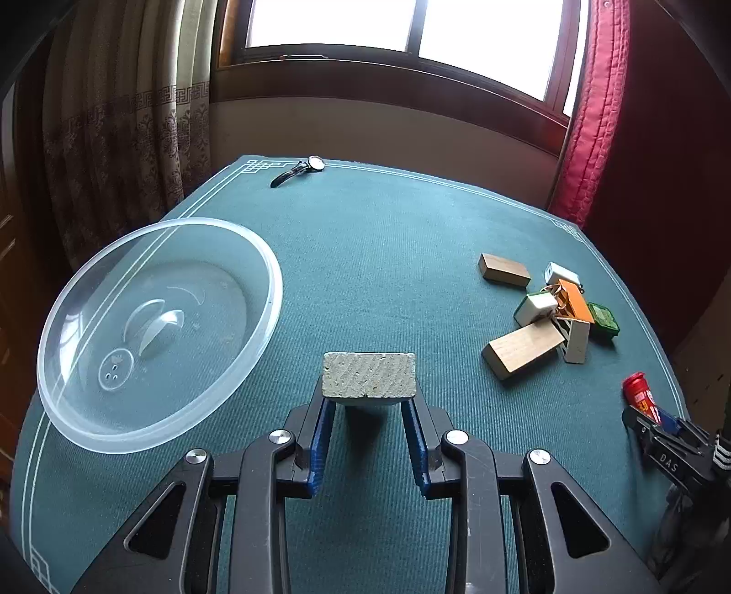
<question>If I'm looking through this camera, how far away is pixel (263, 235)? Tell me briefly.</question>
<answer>Maybe 27.9 cm.</answer>
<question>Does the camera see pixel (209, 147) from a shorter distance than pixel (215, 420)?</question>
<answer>No</answer>
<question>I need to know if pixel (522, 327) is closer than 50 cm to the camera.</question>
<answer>Yes</answer>
